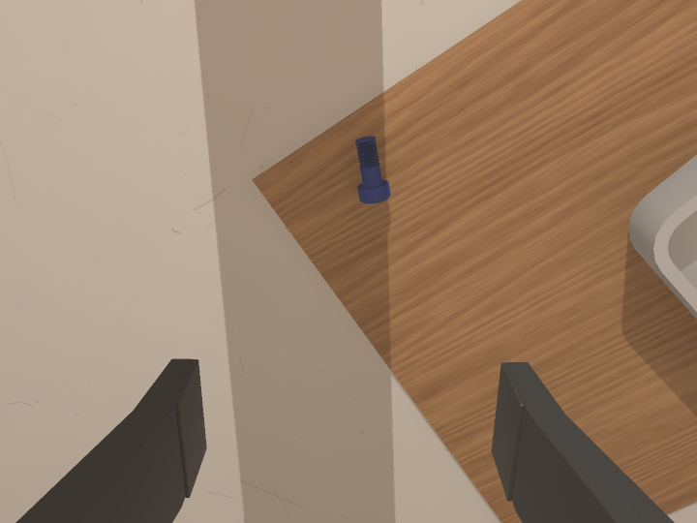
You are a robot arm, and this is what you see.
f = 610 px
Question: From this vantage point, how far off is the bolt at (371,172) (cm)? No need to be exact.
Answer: About 29 cm.

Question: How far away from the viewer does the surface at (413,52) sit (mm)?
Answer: About 279 mm.

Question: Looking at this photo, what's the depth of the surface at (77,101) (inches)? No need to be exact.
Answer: About 11 in.

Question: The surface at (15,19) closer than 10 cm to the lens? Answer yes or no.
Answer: No.

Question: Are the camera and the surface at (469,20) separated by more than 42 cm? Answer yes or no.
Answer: No.

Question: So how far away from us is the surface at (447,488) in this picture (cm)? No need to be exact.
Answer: About 37 cm.

